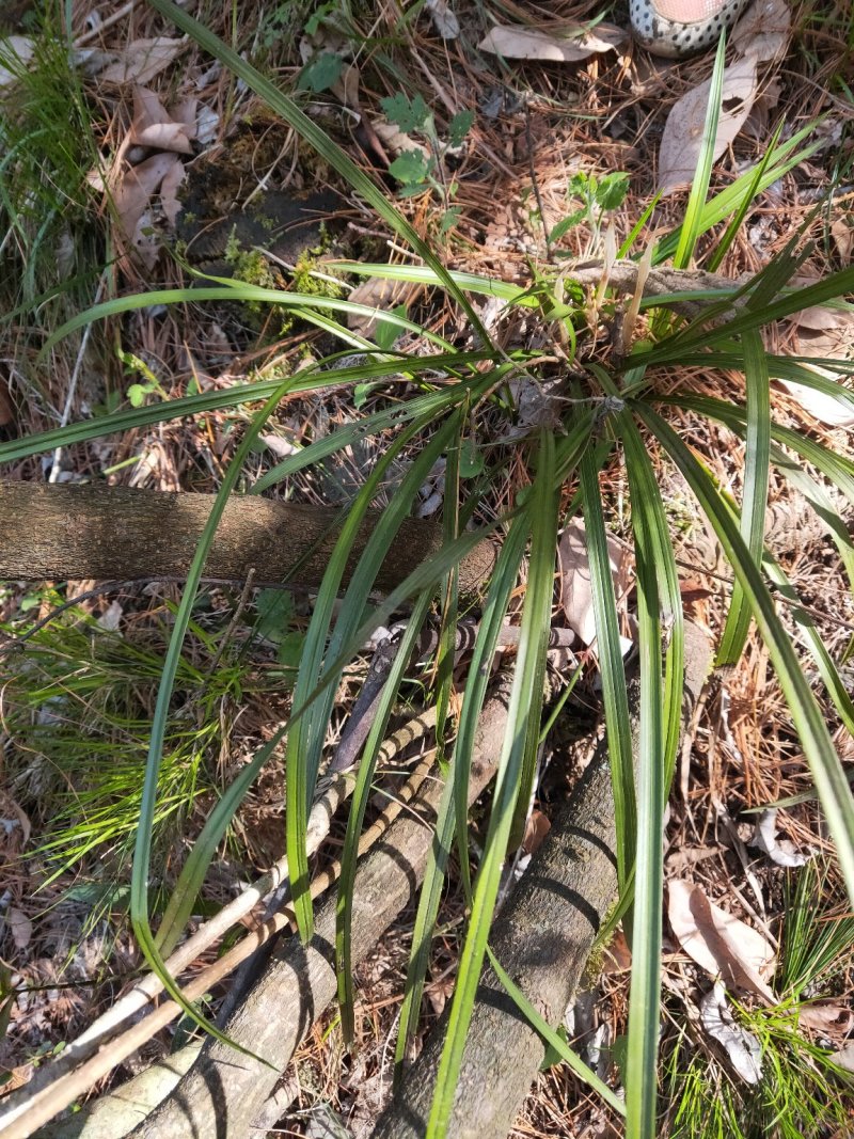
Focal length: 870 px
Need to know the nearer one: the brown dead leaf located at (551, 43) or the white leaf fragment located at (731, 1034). the white leaf fragment
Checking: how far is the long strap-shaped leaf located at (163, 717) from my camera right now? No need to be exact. 49 centimeters
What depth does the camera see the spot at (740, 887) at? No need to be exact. 65 centimeters
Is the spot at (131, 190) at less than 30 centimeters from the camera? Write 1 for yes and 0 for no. 0
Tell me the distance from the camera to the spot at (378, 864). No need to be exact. 60 centimeters
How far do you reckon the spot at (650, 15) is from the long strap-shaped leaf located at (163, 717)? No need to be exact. 64 centimeters
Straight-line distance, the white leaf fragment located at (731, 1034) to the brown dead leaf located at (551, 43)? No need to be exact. 78 centimeters
